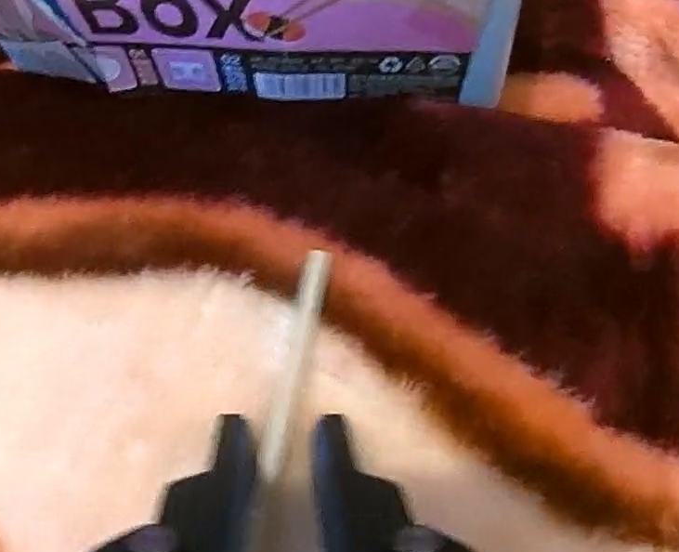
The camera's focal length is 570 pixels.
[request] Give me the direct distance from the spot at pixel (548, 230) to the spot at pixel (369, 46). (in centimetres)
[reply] 6.7cm.
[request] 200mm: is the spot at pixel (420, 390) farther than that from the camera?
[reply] No.
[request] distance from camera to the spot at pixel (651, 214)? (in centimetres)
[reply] 14.0cm.
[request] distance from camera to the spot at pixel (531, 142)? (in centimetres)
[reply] 15.1cm.
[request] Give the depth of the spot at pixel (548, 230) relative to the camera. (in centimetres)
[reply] 14.0cm.
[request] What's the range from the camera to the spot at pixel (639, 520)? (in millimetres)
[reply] 111mm.
